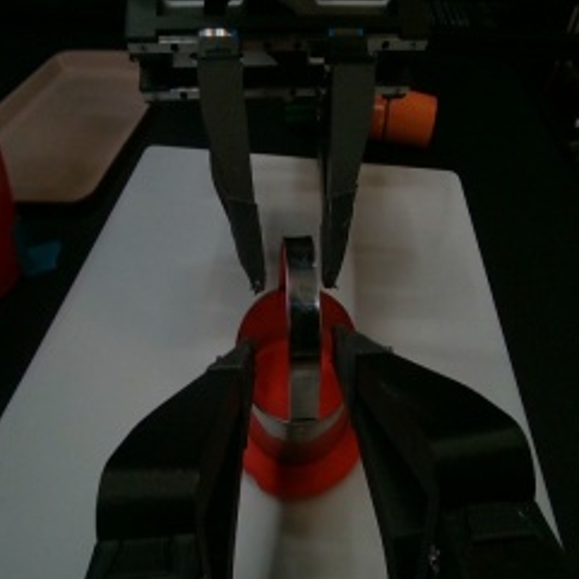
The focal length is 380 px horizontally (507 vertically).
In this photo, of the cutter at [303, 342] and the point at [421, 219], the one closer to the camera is the cutter at [303, 342].
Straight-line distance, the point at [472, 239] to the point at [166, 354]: 8.0 inches.
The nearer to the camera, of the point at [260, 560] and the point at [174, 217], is the point at [260, 560].
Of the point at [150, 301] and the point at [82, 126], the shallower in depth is the point at [150, 301].
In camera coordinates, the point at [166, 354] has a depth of 8.0 inches.
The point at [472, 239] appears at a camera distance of 9.9 inches.
